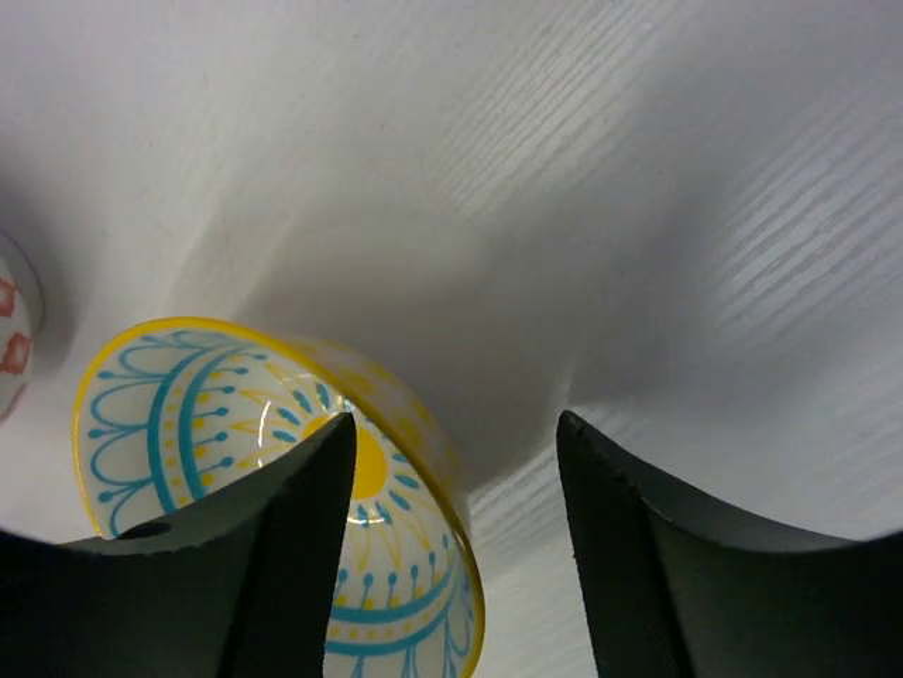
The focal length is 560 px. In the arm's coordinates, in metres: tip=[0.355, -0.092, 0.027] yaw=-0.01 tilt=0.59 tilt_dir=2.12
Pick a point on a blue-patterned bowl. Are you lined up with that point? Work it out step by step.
Blue-patterned bowl: pixel (189, 401)
Where the gripper would land: (478, 387)
Offset right in the image ≈ -0.076 m
Offset up in the image ≈ -0.002 m
Image right, in the arm's axes = (cos(yaw), sin(yaw)) = (cos(-0.01), sin(-0.01)) = (1.000, -0.010)
Image up, in the arm's axes = (-sin(yaw), cos(yaw)) = (0.010, 1.000)
Move = offset right * image right + offset up * image up = -0.076 * (1.000, -0.010) + (-0.002) * (0.010, 1.000) = (-0.076, -0.001) m
Goal = tip + move = (0.355, -0.092) + (-0.076, -0.001) = (0.279, -0.093) m
Distance to move = sqrt((-0.076)^2 + (-0.001)^2) = 0.076 m
Lined up (within 0.02 m)? 0.076 >= 0.02, so no
